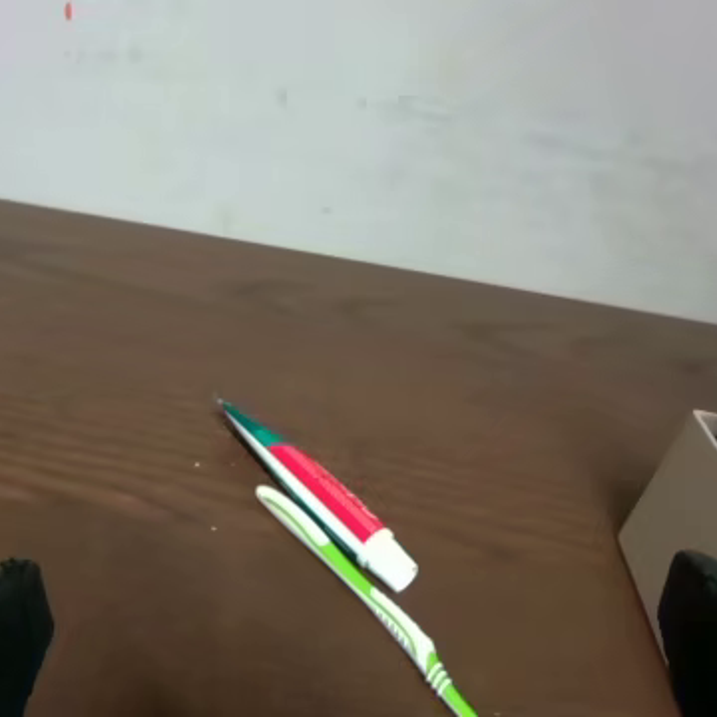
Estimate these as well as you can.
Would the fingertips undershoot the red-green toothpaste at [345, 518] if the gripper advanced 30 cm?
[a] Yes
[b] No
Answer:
[b]
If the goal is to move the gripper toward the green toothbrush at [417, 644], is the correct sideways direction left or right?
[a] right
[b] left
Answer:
[a]
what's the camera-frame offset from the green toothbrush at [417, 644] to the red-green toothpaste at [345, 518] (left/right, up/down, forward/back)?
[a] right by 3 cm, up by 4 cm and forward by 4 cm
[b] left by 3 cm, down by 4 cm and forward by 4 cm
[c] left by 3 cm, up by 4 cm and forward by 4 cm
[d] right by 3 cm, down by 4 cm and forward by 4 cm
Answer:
[c]
